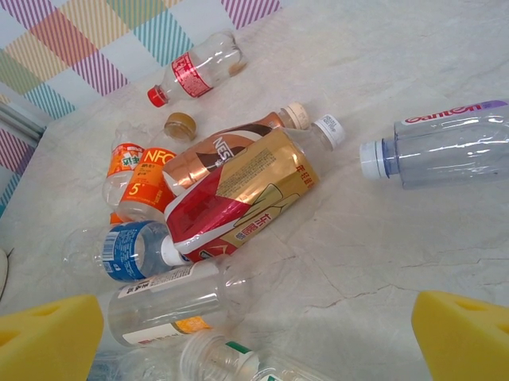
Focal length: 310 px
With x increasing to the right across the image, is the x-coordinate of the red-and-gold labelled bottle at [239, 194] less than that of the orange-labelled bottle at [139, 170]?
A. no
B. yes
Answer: A. no
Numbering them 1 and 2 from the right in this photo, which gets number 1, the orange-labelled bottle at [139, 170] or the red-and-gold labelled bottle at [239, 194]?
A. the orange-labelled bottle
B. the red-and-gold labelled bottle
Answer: B. the red-and-gold labelled bottle
